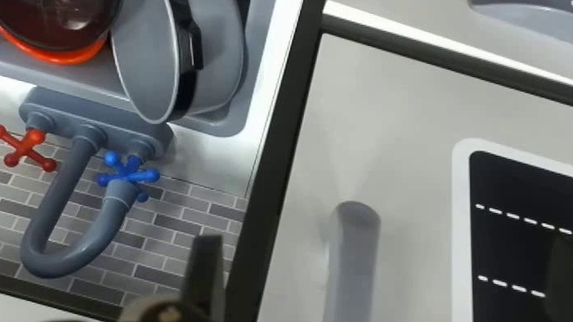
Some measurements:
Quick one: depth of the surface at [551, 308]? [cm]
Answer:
16.0cm.
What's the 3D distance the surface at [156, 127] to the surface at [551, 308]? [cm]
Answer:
41.2cm.
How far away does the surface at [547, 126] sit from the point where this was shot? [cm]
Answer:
31.6cm.
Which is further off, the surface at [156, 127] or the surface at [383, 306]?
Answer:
The surface at [156, 127].
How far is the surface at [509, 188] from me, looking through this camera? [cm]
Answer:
28.2cm.
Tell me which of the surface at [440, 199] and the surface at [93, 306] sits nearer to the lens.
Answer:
The surface at [440, 199].
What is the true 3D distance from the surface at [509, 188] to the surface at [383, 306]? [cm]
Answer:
9.6cm.
